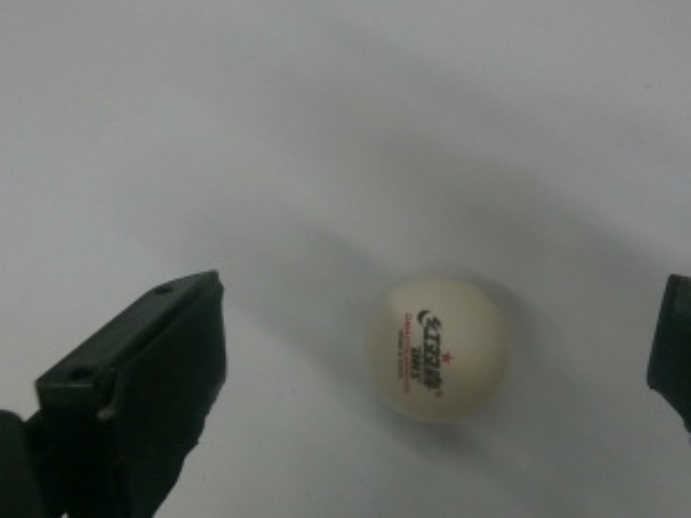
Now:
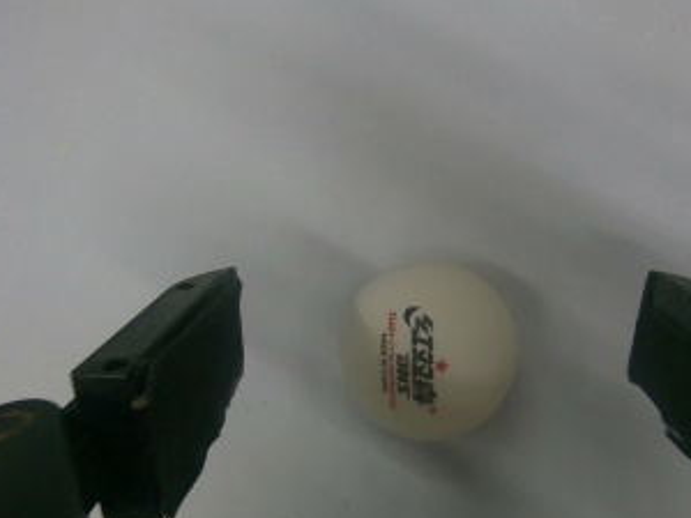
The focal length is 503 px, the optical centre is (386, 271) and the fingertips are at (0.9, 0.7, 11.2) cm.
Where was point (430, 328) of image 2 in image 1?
[438, 328]
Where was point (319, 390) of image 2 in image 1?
[339, 381]
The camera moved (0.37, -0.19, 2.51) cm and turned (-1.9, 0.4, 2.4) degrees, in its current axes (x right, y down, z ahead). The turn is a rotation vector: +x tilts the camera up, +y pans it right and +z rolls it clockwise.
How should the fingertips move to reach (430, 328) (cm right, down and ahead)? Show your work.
Same point in image 1: (438, 328)
Lens distortion: small
Corrected for the turn = (438, 328) rotated by (1.9, -0.4, -2.4) degrees = (436, 309)
Parallax in y = 309 − 328 = -19 px
Pixels from centre = 309 − 271 = 38 px
Depth = (focal length × move down − pixels from centre × move ahead) ÷ parallax = (503 × (-0.19) − 38 × 2.51) ÷ (-19) = (-95.57 − 95.38) ÷ (-19) = -190.95 ÷ (-19) = 10.0 cm
Right of the camera = (x − centre x) × depth ÷ focal length = (430 − 386) × 10.0 ÷ 503 = 0.9 cm
Down from the camera = (y − centre y) × depth ÷ focal length = (328 − 271) × 10.0 ÷ 503 = 1.1 cm
Offset = (right, down, depth) − fingertips = (0.9, 1.1, 10.0) − (0.9, 0.7, 11.2) = (0.0, 0.4, -1.2) cm
Between the fingers? yes
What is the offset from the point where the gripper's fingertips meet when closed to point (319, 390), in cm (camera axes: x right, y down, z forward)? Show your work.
Same point in image 1: (339, 381)
Lens distortion: small
Corrected for the turn = (339, 381) rotated by (1.9, -0.4, -2.4) degrees = (340, 366)
Parallax in y = 366 − 390 = -24 px
Pixels from centre = 366 − 271 = 95 px
Depth = (focal length × move down − pixels from centre × move ahead) ÷ parallax = (503 × (-0.19) − 95 × 2.51) ÷ (-24) = (-95.57 − 238.45) ÷ (-24) = -334.02 ÷ (-24) = 13.9 cm
Right of the camera = (x − centre x) × depth ÷ focal length = (319 − 386) × 13.9 ÷ 503 = -1.9 cm
Down from the camera = (y − centre y) × depth ÷ focal length = (390 − 271) × 13.9 ÷ 503 = 3.3 cm
Offset = (right, down, depth) − fingertips = (-1.9, 3.3, 13.9) − (0.9, 0.7, 11.2) = (-2.8, 2.6, 2.7) cm
Between the fingers? no
